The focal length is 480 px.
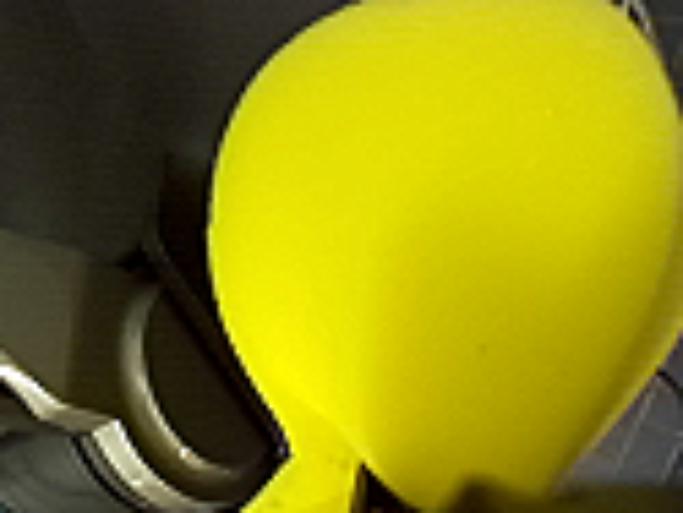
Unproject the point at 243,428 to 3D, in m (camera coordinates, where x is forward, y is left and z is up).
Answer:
(0.234, 0.049, -0.085)

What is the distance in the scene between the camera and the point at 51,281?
19.6cm

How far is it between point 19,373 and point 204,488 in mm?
92

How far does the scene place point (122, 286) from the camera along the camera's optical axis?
0.723 ft

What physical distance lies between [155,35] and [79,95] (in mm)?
86

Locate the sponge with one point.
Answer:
[456, 231]

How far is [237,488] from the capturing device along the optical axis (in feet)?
0.72

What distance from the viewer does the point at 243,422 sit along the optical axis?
23.5 centimetres

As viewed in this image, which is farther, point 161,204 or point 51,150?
point 51,150

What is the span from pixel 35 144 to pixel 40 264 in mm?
172

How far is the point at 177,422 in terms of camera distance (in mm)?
208

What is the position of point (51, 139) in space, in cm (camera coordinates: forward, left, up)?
(31.5, 19.6, 7.9)

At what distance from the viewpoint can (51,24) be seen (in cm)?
30.1

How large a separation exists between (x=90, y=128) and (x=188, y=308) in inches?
5.99

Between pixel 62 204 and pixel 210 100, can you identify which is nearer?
pixel 210 100

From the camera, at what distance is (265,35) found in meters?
0.23

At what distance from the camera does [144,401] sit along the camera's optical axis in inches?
7.93

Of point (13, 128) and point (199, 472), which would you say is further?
point (13, 128)
